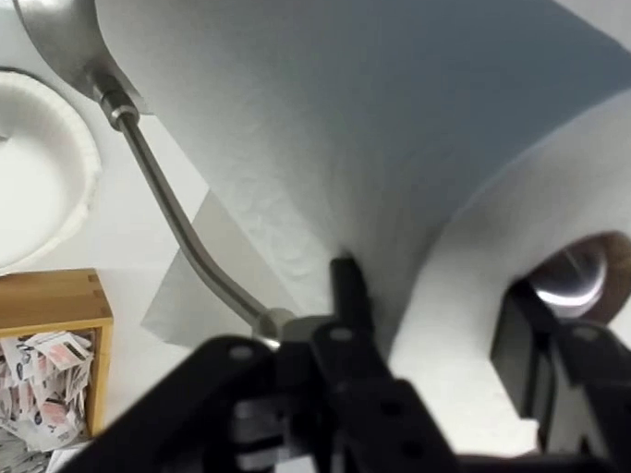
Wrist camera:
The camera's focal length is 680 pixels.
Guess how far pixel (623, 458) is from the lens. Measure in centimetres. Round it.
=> 9 cm.
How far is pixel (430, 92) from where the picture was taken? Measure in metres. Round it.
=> 0.14 m.
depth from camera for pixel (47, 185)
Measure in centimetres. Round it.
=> 40 cm.
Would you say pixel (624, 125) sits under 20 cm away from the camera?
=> Yep.
